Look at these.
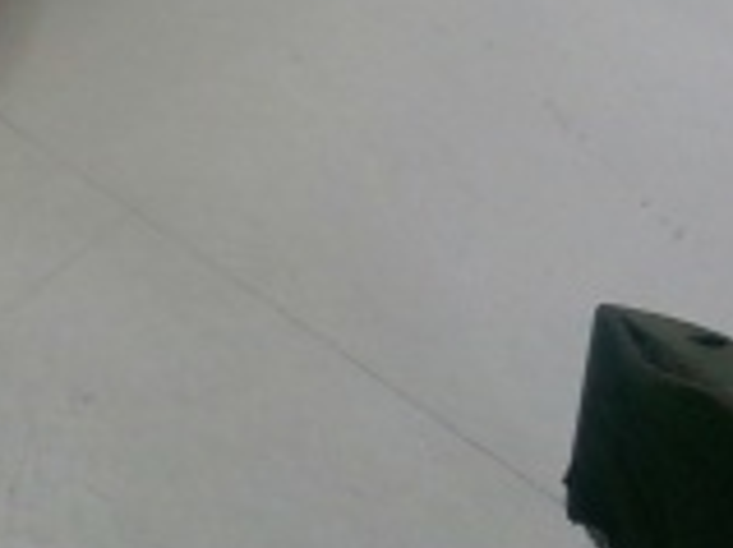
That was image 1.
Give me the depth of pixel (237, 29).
9.1 inches
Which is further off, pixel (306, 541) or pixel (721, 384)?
pixel (306, 541)
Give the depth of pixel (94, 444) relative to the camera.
6.2 inches
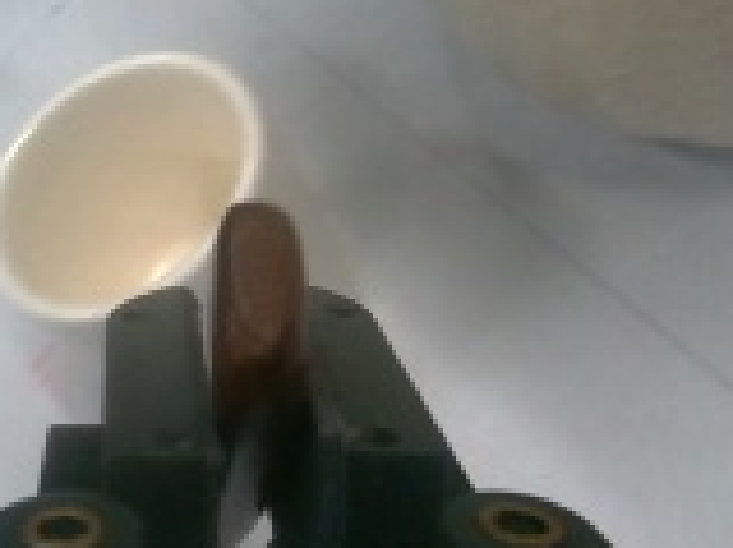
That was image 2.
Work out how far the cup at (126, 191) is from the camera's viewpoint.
9.2 inches
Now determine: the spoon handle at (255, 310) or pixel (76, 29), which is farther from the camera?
pixel (76, 29)
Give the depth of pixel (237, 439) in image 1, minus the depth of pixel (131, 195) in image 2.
-2.8 inches
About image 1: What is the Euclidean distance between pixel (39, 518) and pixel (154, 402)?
1.1 inches
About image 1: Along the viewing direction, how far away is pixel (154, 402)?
6.5 inches
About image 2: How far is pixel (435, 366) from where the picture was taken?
9.2 inches
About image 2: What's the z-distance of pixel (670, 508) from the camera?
8.1 inches
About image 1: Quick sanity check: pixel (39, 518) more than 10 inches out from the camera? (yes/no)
no
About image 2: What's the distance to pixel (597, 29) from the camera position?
7.6 inches
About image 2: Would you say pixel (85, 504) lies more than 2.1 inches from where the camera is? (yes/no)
yes
